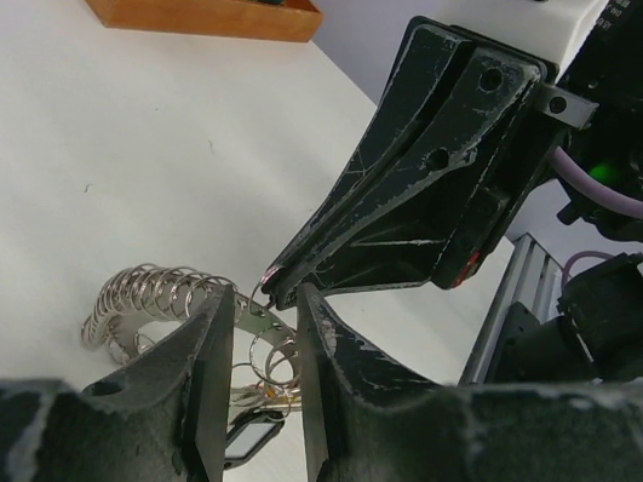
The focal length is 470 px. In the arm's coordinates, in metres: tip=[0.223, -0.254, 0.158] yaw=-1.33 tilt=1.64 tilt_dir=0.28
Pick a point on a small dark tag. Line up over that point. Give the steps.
Small dark tag: at (253, 437)
Spot straight below the gripper: (124, 447)
Gap right in the image ~ 0.033 m
Gap up in the image ~ -0.015 m (as if seen from straight overhead; perspective puts the point's pixel above the landing spot)
Image right, in the arm's axes = (cos(yaw), sin(yaw)) = (cos(-1.33), sin(-1.33)) = (0.238, -0.971)
Image up, in the arm's axes = (-sin(yaw), cos(yaw)) = (0.971, 0.238)
Move = gap right * image right + gap up * image up = 0.033 * (0.238, -0.971) + (-0.015) * (0.971, 0.238) = (-0.007, -0.036) m
Target = tip + move = (0.223, -0.254) + (-0.007, -0.036) = (0.216, -0.290) m
Length of the move = sqrt((-0.007)**2 + (-0.036)**2) = 0.037 m
Lined up before the move (within 0.02 m)? 0.037 >= 0.02, so no
